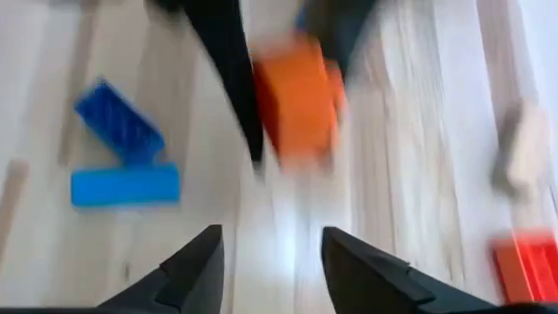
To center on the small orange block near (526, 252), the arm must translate right.
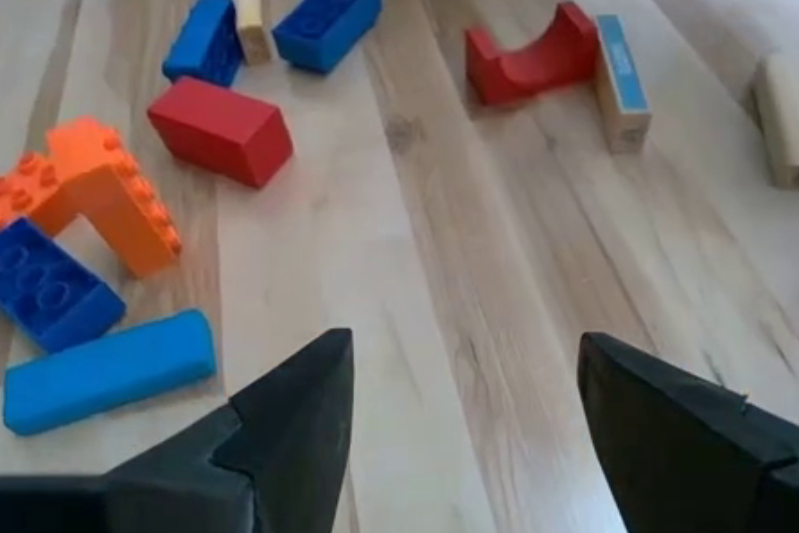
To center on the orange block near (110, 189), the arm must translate left.
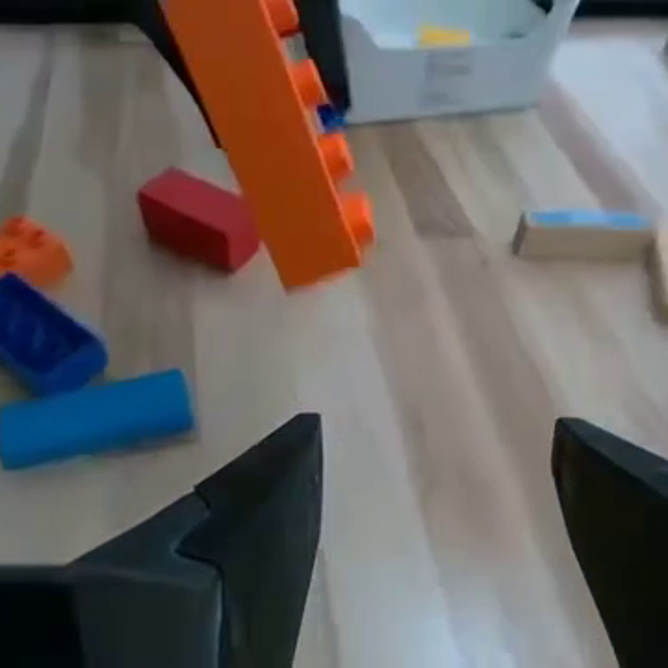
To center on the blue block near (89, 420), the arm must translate left.
